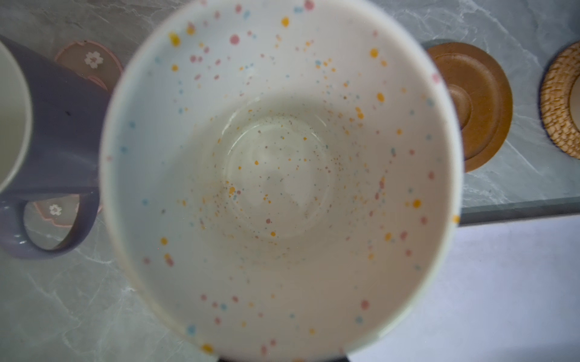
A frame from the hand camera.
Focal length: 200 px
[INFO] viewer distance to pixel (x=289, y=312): 7.3 cm
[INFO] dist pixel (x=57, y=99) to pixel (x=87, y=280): 16.4 cm
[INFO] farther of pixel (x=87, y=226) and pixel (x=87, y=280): Pixel (x=87, y=280)
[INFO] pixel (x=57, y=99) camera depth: 10.7 cm
